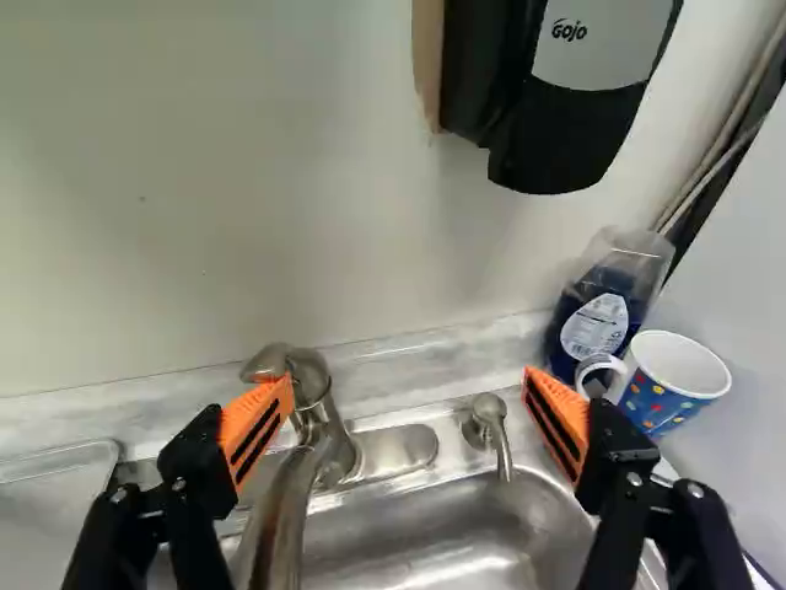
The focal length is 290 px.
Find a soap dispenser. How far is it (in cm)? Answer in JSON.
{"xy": [553, 111], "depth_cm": 16.8}
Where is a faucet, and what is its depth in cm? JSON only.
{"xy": [322, 430], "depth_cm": 27.1}
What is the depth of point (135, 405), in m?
0.338
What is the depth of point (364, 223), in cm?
28.7
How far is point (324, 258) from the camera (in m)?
0.302
